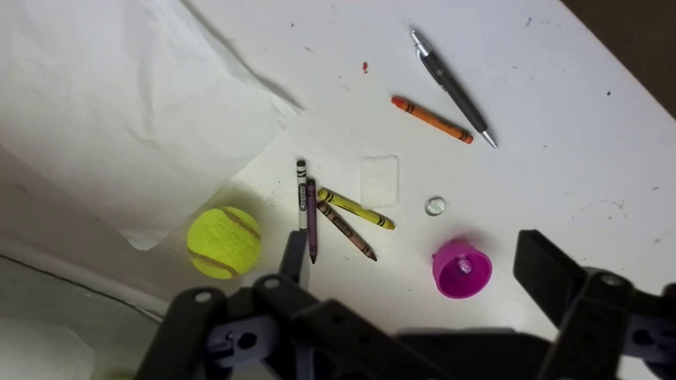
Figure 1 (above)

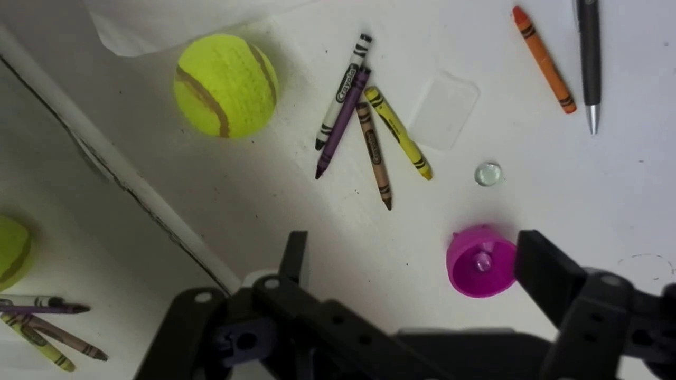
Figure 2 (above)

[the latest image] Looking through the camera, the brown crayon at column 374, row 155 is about 0.289m away.
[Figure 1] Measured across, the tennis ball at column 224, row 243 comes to 0.059m.
